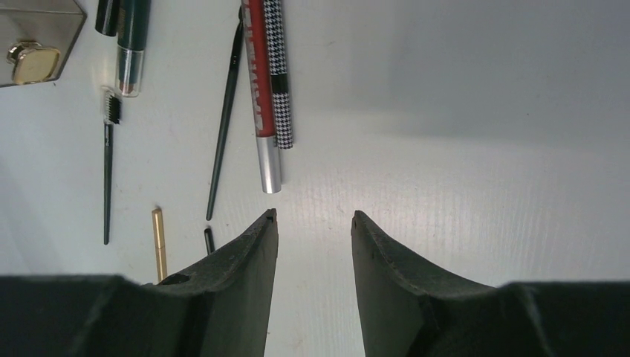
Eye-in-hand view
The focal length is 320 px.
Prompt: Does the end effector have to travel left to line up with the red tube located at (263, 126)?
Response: yes

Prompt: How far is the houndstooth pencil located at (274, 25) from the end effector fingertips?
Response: about 10.9 cm

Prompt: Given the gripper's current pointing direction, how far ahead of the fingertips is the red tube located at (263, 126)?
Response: about 7.0 cm

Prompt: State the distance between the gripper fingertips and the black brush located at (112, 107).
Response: about 21.1 cm

